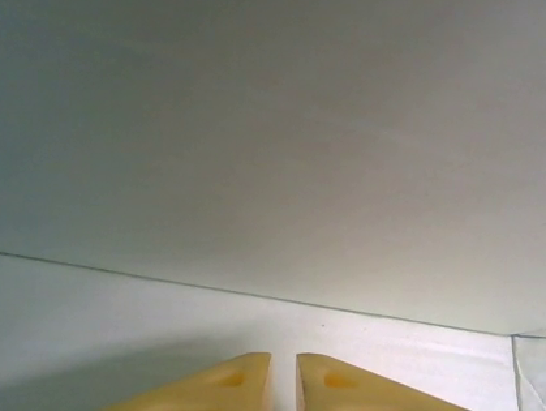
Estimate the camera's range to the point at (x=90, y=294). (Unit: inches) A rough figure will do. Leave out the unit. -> 4
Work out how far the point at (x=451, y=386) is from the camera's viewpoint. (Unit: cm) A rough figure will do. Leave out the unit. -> 12
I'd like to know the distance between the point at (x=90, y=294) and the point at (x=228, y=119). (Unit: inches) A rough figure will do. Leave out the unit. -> 2
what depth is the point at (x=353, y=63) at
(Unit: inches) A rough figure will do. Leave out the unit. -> 2
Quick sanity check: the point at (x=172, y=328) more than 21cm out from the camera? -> No.
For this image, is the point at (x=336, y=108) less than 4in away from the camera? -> Yes.
